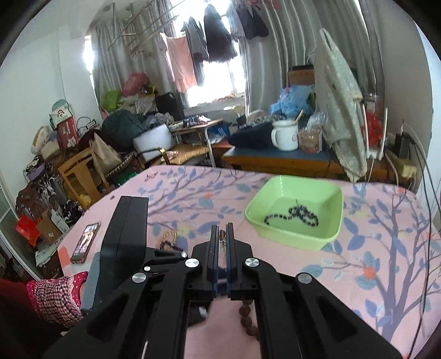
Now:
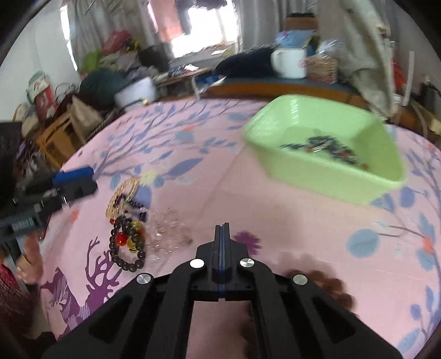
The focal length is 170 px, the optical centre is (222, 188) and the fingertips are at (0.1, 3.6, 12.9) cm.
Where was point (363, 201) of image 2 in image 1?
[316, 248]
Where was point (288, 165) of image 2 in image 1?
[270, 232]
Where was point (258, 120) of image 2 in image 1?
[255, 200]
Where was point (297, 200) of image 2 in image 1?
[274, 250]
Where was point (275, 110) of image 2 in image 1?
[267, 190]
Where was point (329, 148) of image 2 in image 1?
[300, 215]
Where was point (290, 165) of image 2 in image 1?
[271, 232]
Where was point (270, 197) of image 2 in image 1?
[259, 249]
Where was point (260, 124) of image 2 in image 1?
[256, 203]
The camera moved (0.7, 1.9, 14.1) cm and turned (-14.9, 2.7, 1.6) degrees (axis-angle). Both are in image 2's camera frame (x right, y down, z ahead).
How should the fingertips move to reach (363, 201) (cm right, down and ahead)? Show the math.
In image 1: (316, 248)
Lens distortion: too large to triangulate
Depth ≈ 11.9 cm
Right of the camera ≈ 13.5 cm
Down from the camera ≈ 1.3 cm
From the fingertips = (right, down, depth) − fingertips = (13.5, 1.3, 11.9) − (0.1, 3.6, 12.9) = (13.4, -2.3, -1.0) cm
Would closing now pinch that exact spot? no
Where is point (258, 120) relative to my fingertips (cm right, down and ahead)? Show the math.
In image 1: (255, 200)
Lens distortion: too large to triangulate
Depth ≈ 17.6 cm
Right of the camera ≈ 4.1 cm
Down from the camera ≈ -7.6 cm
From the fingertips = (right, down, depth) − fingertips = (4.1, -7.6, 17.6) − (0.1, 3.6, 12.9) = (4.0, -11.2, 4.7) cm
Would closing now pinch that exact spot? no
